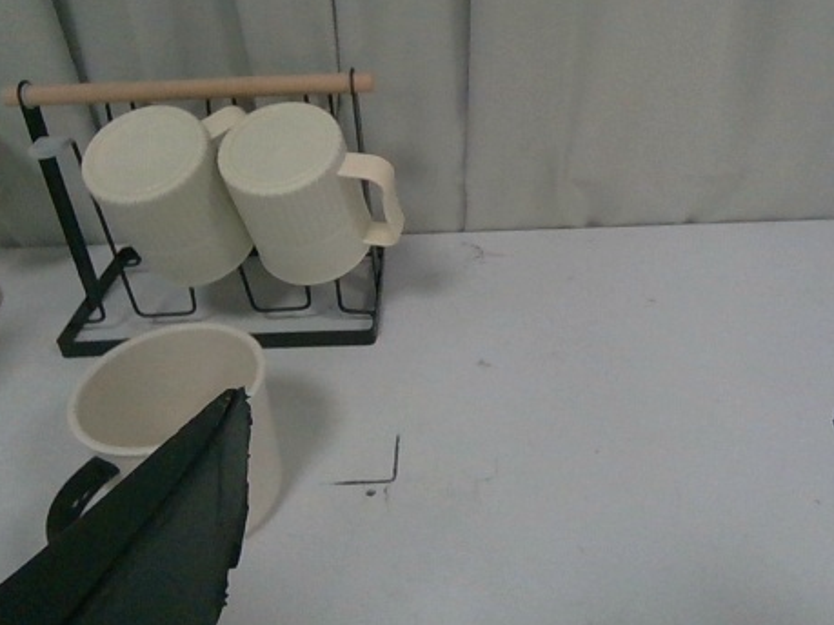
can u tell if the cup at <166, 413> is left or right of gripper left
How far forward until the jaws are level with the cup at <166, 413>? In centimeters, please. 21.7
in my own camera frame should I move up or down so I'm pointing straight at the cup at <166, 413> down
